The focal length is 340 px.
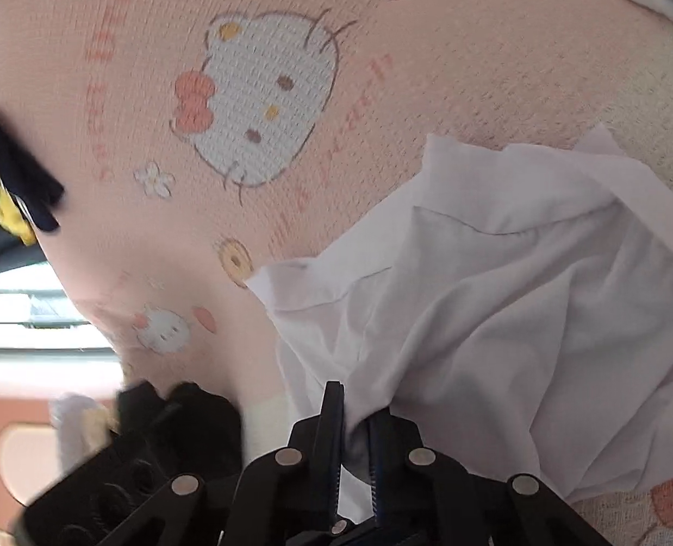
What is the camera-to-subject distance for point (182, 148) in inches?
10.97

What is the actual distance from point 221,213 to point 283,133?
0.112 meters

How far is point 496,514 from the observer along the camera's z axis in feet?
0.194

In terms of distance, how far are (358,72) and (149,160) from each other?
0.232m

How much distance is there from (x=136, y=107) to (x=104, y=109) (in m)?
0.039

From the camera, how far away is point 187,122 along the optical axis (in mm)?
261

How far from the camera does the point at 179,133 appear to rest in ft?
0.880

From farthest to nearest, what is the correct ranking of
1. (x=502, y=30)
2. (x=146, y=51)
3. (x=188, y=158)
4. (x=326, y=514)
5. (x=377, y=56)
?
(x=188, y=158) > (x=146, y=51) > (x=377, y=56) > (x=502, y=30) > (x=326, y=514)

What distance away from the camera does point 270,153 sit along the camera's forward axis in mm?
260

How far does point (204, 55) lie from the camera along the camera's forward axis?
21.9 centimetres

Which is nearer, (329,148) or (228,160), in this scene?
(329,148)

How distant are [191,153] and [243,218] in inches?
3.27

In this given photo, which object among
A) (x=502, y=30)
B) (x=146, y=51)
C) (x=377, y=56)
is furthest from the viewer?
(x=146, y=51)

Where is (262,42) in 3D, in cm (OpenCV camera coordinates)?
(-5.9, -18.1, 21.3)

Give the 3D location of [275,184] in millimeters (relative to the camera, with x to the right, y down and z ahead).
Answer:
(-50, -73, 268)

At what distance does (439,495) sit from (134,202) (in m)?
0.391

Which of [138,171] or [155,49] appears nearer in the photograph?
[155,49]

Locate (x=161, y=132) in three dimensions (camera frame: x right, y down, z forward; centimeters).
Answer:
(-16.6, -13.6, 26.8)

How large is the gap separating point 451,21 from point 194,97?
0.224 m

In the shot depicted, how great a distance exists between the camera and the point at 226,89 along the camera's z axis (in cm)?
24.0

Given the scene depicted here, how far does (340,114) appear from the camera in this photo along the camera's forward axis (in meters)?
0.189

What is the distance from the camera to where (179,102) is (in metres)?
0.248
